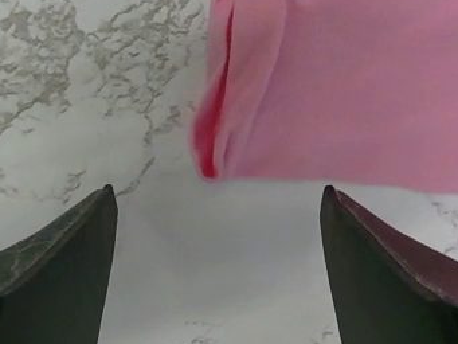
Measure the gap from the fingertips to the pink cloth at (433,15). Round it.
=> About 0.09 m
